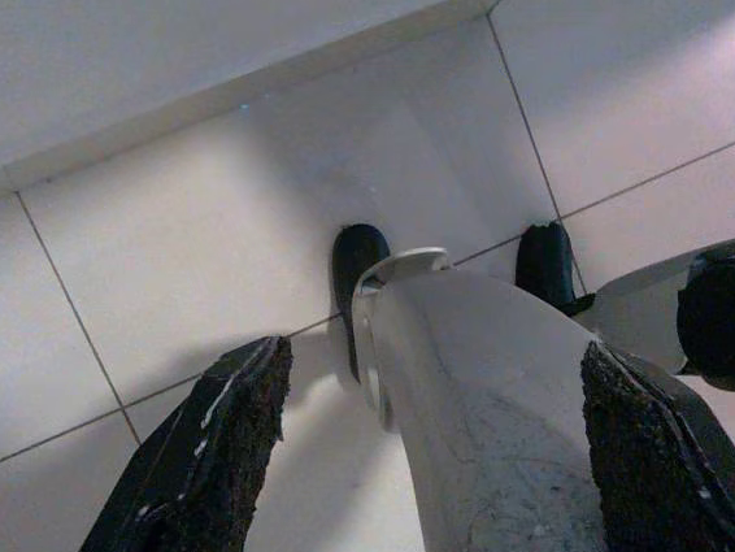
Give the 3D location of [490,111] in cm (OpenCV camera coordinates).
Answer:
(14.8, -19.9, 63.8)

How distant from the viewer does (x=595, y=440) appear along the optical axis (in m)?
0.098

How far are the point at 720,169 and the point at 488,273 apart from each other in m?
0.347

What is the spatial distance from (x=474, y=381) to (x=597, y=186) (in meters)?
0.588

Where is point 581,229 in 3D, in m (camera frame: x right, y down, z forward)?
(0.265, -0.058, 0.662)

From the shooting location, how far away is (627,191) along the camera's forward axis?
2.172ft

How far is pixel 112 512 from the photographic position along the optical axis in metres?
0.069

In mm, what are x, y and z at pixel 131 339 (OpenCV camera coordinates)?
(-256, 69, 570)

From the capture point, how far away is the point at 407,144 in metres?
0.612

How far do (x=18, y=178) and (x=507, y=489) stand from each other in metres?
0.565

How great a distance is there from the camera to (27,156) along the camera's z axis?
1.548ft

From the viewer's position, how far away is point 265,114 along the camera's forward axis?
578 mm

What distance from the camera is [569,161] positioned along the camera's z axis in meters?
0.650

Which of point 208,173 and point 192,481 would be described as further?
point 208,173

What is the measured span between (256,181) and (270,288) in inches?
4.74

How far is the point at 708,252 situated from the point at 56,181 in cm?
59.4

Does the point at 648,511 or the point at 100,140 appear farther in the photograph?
the point at 100,140

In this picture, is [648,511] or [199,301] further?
[199,301]

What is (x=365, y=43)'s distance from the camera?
54.5cm

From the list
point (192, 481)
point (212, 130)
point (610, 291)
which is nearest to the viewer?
point (192, 481)

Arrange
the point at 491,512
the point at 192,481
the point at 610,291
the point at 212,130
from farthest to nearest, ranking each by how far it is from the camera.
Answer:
the point at 212,130 → the point at 610,291 → the point at 491,512 → the point at 192,481

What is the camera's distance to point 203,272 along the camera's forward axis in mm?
577

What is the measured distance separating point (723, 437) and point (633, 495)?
17mm
